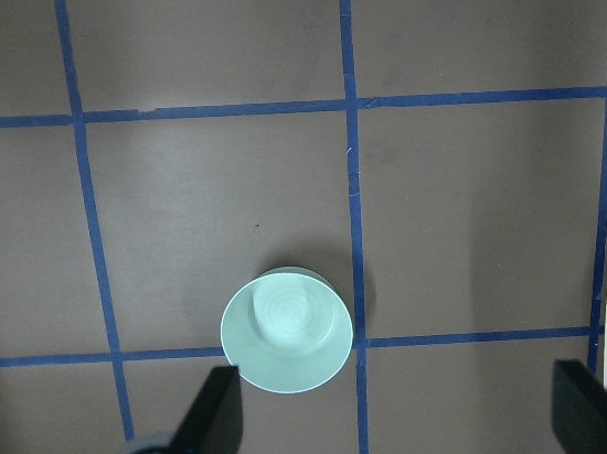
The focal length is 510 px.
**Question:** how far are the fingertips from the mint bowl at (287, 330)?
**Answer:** 365 mm

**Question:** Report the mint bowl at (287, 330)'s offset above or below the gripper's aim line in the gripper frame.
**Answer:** down by 119 mm

